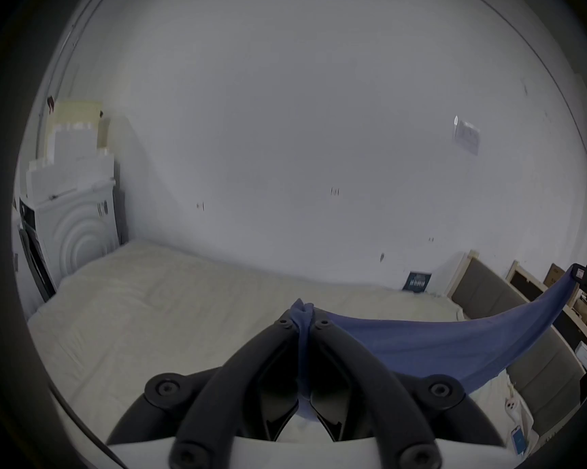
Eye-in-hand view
For this image, determine the depth of point <256, 258>. I need it in mm. Leave out the unit. -> 978
If you measured straight from point <462, 168> to point <263, 275> with a ruler, what would you get in mm? Leave out the unit. -> 1193
the camera and point <228, 83> more than 280mm apart? Answer yes or no. -> Yes
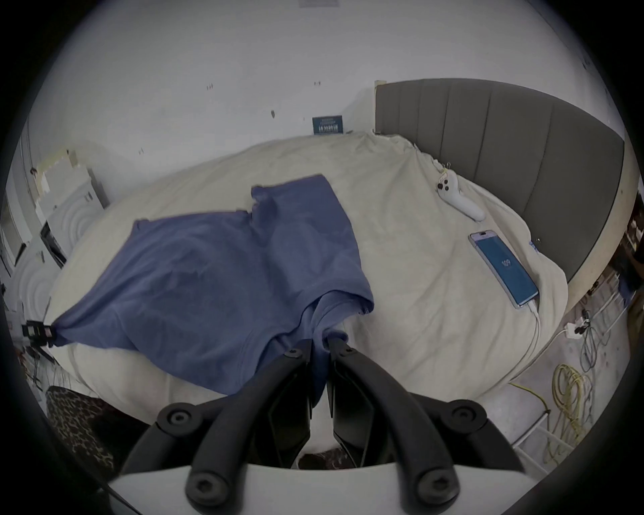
For this image, determine the depth of point <266, 173>. I need it in mm. Leave out the unit. -> 516
If you measured straight from point <335, 359> to point <266, 173> with a ruler, what would you get in mm? Leave out the unit. -> 556
the camera and point <366, 187> more than 790mm apart? Answer yes or no. -> No
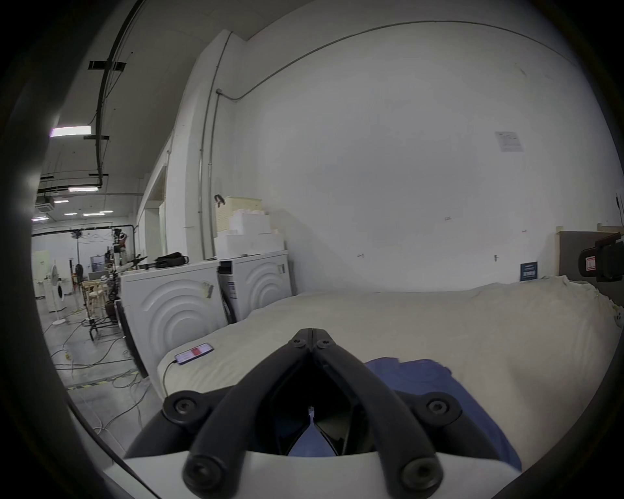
For this image, determine the depth of point <283, 155>. I need it in mm. Leave out the unit. -> 1626
If you measured straight from point <248, 340> to point <283, 155> with a ruler, what would you get in mm? Leave out the unit. -> 1603
the camera and point <462, 191> more than 500mm apart? Answer yes or no. -> Yes
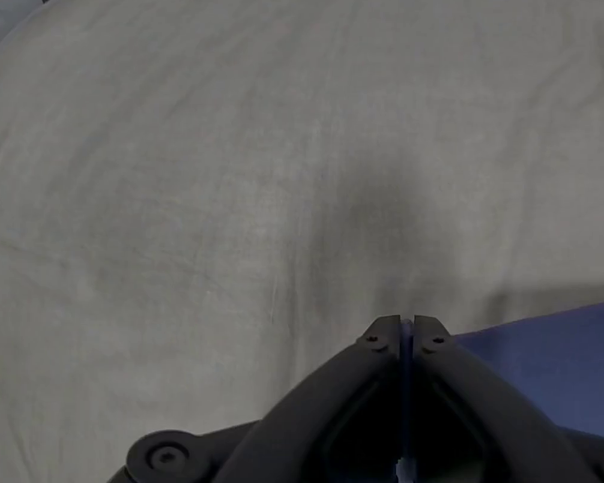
For this image, determine the depth of point <163, 378>. I need it in mm. Leave out the unit. -> 191
If you measured straight from point <389, 143> to point <357, 149> with a ruler, what would you get in mm? Leave out the unit. -> 23
the camera and point <567, 71> more than 500mm apart? Answer yes or no. -> No
